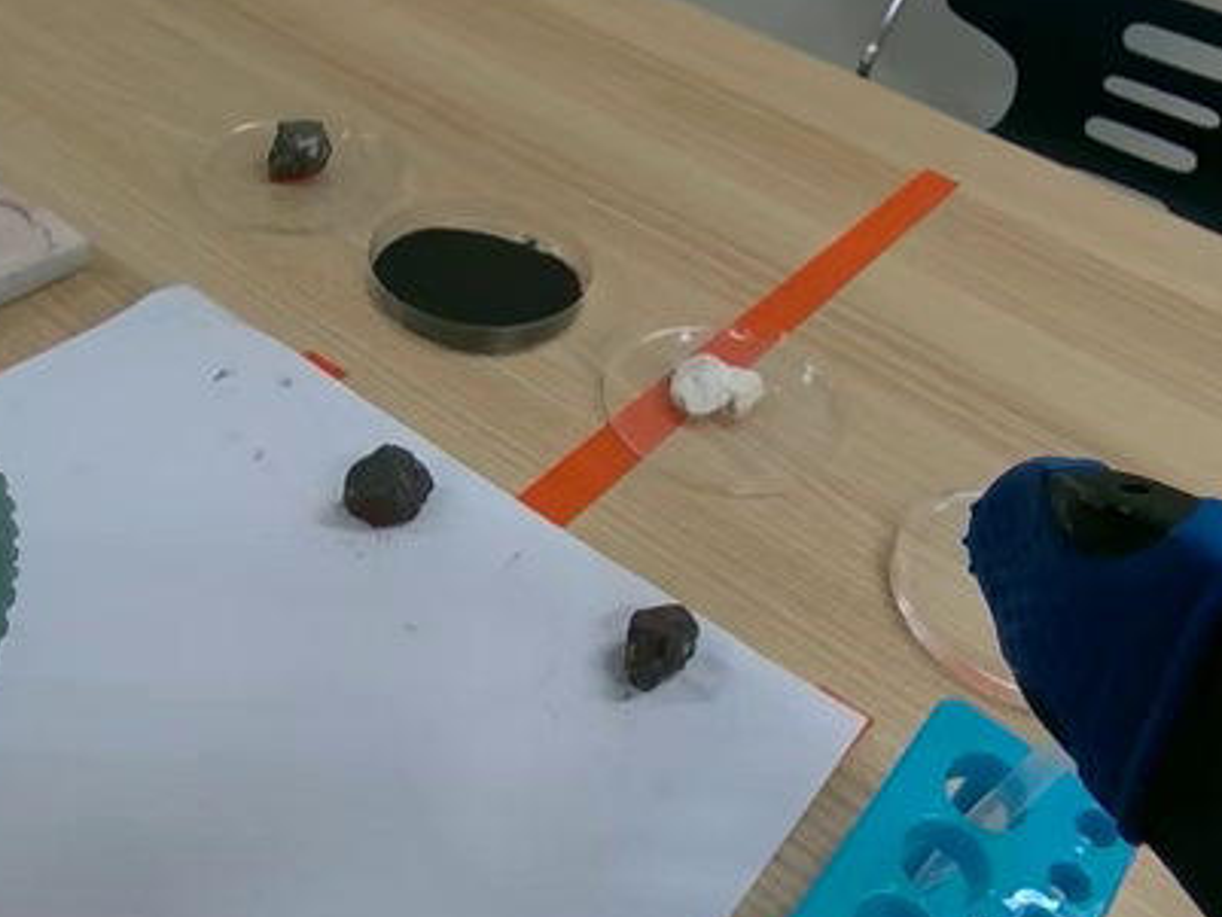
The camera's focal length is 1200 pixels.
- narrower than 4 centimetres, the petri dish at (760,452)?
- no
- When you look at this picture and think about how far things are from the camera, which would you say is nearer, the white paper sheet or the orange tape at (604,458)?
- the white paper sheet
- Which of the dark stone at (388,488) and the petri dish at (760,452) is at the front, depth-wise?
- the dark stone
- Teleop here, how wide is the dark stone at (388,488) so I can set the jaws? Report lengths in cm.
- 2.6 centimetres
